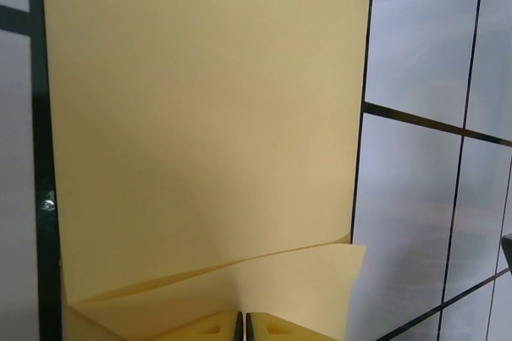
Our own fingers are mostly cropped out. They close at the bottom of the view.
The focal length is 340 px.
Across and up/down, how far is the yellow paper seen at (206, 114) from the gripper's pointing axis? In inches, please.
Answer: It's 0.4 inches left and 2.2 inches up.
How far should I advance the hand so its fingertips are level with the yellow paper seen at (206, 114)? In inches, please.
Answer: Close to 0.5 inches.
